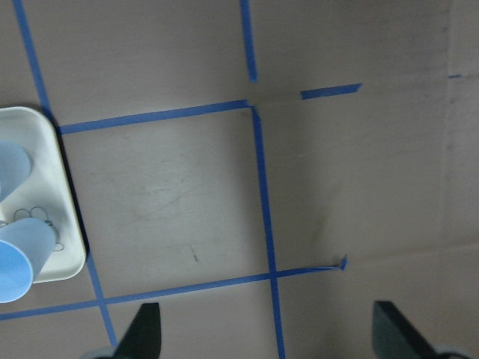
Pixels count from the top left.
the pale blue IKEA cup seen at (27, 239) lateral side: left
